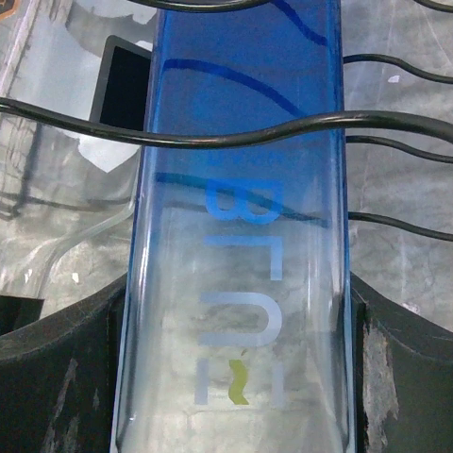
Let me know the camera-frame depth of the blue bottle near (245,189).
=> 11.1 centimetres, roughly.
